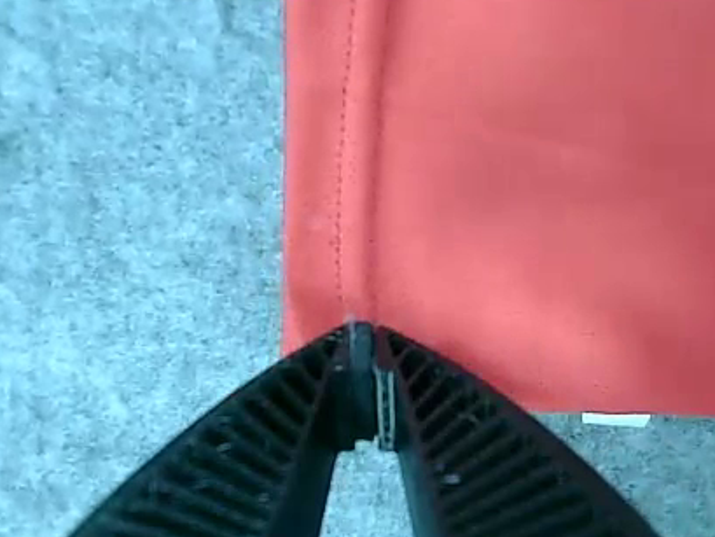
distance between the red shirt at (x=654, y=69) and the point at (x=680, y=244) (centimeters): 3.3
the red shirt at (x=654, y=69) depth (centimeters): 14.1
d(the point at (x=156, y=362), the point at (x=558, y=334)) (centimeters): 8.7
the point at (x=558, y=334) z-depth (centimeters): 15.5
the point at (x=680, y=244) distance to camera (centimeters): 14.8
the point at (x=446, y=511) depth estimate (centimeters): 9.0
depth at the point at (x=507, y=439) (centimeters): 10.1
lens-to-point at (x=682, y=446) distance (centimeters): 18.0
